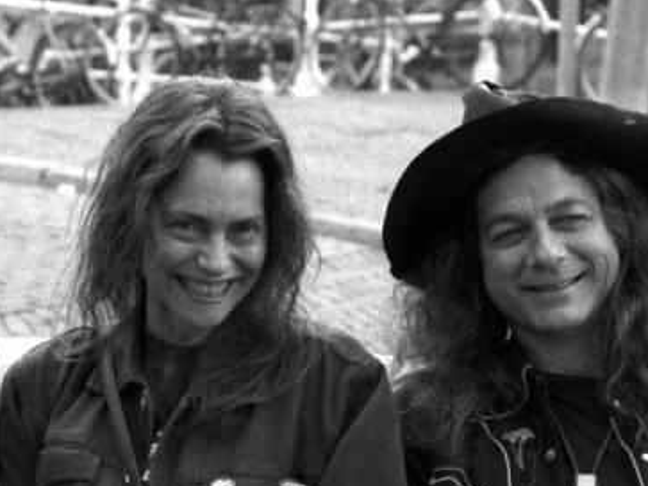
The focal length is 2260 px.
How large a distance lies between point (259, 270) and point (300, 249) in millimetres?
82

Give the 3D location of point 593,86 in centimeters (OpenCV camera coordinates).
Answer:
(200, -116, 1691)

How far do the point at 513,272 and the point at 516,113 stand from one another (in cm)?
24

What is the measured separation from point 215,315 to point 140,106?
0.35 metres

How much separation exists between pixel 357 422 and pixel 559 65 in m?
9.58

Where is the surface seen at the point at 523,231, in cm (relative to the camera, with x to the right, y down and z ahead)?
(31, -2, 348)

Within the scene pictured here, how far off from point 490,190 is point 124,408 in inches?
25.8

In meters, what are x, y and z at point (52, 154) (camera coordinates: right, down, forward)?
(-1.56, -0.51, 13.00)

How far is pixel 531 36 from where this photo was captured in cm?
1762

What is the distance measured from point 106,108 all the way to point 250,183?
12.8 m

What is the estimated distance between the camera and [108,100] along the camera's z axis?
56.7ft

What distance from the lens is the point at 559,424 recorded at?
3467 millimetres

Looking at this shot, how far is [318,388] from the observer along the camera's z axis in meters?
3.44

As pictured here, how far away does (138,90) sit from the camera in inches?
680

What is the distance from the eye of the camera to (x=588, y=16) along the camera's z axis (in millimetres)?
19374

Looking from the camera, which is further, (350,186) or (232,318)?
(350,186)

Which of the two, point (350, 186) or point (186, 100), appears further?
point (350, 186)

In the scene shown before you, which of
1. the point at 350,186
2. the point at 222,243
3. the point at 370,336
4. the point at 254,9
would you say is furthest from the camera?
the point at 254,9

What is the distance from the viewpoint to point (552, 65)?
19.0 meters

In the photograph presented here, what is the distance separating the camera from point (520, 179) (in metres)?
3.48

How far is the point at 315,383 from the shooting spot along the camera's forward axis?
3.44m

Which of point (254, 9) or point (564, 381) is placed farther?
point (254, 9)

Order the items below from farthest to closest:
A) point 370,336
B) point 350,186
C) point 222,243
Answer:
point 350,186 > point 370,336 > point 222,243
